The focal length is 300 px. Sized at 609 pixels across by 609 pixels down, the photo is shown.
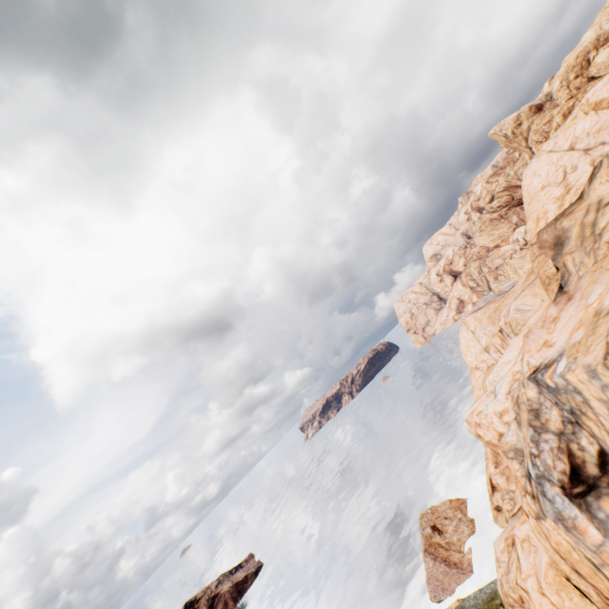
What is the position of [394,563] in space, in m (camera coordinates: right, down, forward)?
(13.68, 39.44, 46.31)

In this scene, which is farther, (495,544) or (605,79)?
(495,544)

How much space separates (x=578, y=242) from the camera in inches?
707

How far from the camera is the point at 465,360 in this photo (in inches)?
1705

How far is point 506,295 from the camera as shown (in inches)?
1334

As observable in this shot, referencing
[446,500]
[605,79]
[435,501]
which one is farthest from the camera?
[435,501]

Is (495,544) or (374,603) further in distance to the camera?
(374,603)

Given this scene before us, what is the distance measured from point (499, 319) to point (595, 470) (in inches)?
955

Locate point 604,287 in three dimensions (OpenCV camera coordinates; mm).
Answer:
(9051, -502, 9180)

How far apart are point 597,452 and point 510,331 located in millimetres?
20452

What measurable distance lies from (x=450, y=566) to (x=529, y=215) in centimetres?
4127

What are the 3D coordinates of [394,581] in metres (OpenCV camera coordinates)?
(12.79, 39.45, 43.31)

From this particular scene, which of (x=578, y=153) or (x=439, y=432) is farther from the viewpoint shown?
(x=439, y=432)

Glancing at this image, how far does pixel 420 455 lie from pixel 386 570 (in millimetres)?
26047

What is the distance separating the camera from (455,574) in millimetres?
35875

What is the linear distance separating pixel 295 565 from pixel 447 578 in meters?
51.0

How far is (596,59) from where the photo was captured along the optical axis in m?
76.8

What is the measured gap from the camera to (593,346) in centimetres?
838

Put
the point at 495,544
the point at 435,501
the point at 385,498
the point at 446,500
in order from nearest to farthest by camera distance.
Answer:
the point at 495,544, the point at 446,500, the point at 435,501, the point at 385,498

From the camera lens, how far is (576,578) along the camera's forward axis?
44.7 ft

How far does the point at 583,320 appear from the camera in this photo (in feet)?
30.9

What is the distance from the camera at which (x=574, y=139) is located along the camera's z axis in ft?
90.7

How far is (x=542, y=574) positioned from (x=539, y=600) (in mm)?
1575
